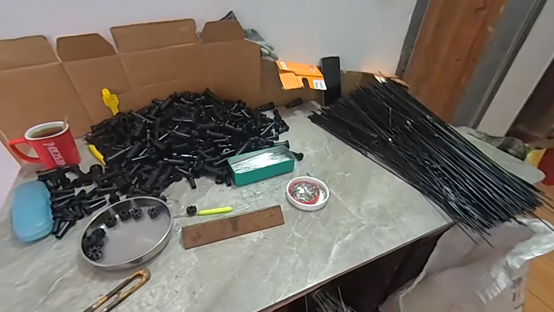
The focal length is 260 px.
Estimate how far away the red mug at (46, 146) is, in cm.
57.5
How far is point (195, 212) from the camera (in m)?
0.504
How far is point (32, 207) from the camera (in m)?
0.465
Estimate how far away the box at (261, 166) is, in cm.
62.4
